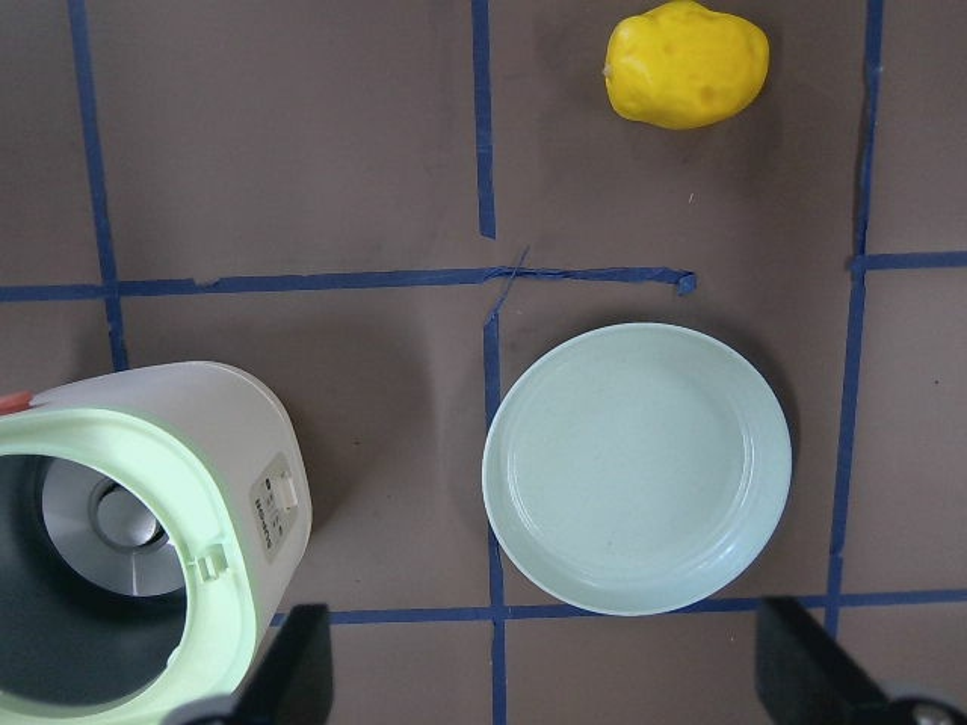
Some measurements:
(1) Distance of the cooker at (227, 453) from the gripper fingertips? Round it. Don't use digits.
Solution: Twenty-two centimetres.
